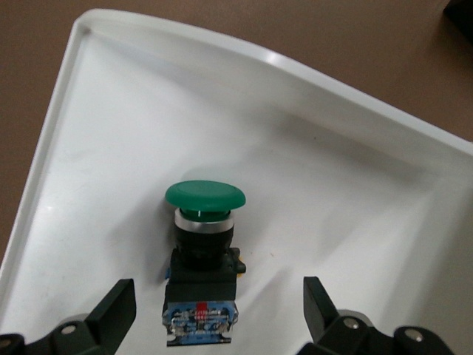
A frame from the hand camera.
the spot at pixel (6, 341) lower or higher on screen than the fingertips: Lower.
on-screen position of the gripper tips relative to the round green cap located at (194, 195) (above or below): Below.
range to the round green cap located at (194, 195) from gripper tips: 6.0 cm.
